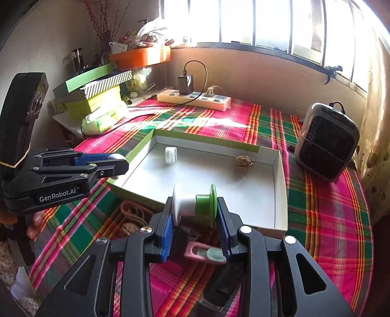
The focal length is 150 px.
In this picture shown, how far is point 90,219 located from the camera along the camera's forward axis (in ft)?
0.581

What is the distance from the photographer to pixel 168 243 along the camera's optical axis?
0.080 metres

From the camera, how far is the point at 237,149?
0.827 feet

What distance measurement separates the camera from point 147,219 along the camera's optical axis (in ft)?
0.574

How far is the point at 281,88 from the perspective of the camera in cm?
43.7

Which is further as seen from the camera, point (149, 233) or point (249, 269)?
point (149, 233)

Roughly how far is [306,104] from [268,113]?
0.189 metres

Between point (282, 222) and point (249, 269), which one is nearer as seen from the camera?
point (249, 269)

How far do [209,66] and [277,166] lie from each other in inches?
20.37

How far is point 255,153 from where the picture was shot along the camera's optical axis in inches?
9.65

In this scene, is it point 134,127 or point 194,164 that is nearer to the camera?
point 194,164

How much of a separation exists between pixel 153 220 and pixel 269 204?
17.1 centimetres

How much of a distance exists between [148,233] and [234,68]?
1.999 ft

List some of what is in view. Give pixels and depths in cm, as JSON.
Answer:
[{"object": "box", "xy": [280, 195], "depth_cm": 17.9}, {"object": "green-and-white spool", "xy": [195, 203], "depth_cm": 10.2}]

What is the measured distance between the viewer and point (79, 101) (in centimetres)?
38.0

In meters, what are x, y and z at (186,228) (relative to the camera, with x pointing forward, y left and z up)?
(0.157, 0.008, -0.073)

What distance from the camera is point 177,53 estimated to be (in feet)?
1.777

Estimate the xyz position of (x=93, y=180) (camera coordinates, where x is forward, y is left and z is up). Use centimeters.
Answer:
(11.2, 8.9, -1.6)
